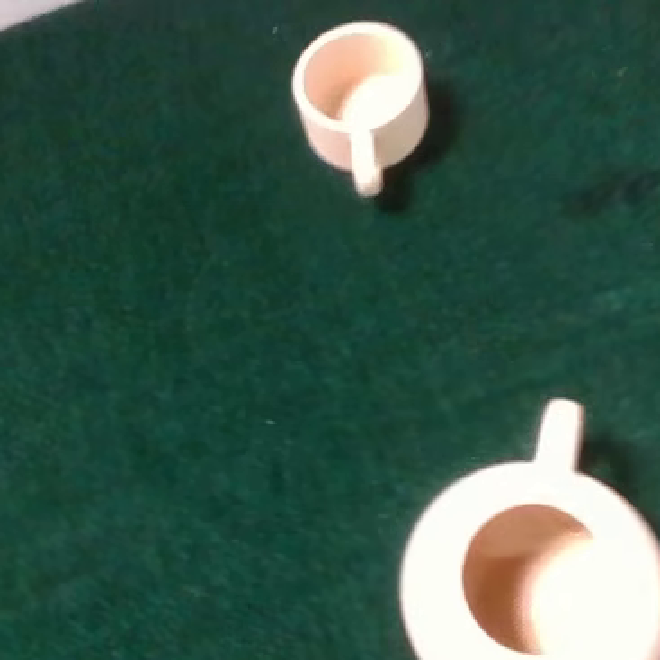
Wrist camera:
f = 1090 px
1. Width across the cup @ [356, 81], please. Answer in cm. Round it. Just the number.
6
